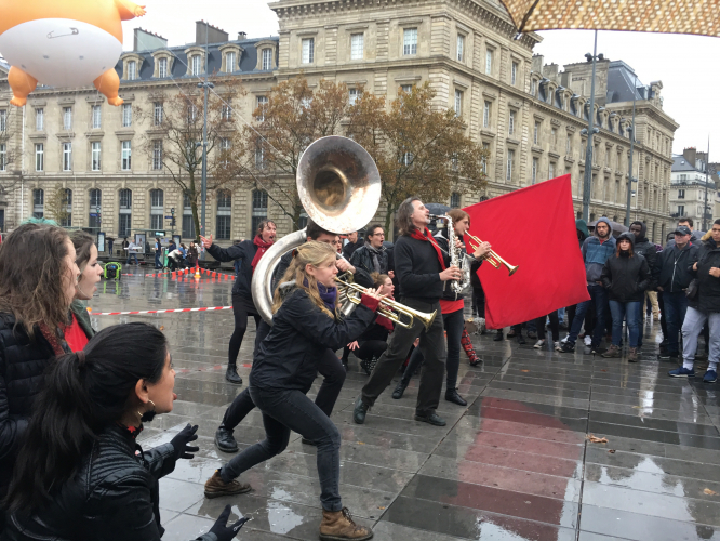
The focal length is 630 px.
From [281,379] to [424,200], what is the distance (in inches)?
1297

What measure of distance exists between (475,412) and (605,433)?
3.88ft

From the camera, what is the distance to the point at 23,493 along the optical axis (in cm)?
179

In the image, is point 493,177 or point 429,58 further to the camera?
point 493,177

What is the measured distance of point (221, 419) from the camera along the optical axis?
18.6ft

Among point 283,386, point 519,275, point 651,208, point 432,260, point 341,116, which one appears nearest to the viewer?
point 283,386

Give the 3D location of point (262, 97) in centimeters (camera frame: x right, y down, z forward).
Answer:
(-741, -1307, 4778)

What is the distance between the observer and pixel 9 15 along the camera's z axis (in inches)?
291

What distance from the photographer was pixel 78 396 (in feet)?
6.01

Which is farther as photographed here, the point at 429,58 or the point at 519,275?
the point at 429,58

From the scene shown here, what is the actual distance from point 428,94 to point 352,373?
2922 cm

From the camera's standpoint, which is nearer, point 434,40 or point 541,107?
point 434,40

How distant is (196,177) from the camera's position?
46.8 metres

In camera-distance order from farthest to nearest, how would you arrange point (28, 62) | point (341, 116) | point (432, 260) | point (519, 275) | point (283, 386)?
point (341, 116), point (519, 275), point (28, 62), point (432, 260), point (283, 386)

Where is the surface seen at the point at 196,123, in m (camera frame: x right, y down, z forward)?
(-10.42, -9.32, 40.12)

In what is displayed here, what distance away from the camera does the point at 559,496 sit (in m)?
4.13

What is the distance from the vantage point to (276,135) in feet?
119

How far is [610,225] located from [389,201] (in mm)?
26627

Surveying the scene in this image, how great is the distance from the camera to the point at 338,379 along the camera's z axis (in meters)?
4.52

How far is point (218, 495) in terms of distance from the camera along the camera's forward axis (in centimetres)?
398

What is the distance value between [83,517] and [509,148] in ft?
169

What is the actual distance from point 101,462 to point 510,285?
791 centimetres

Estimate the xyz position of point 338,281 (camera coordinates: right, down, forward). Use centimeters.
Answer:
(-15, 8, 435)
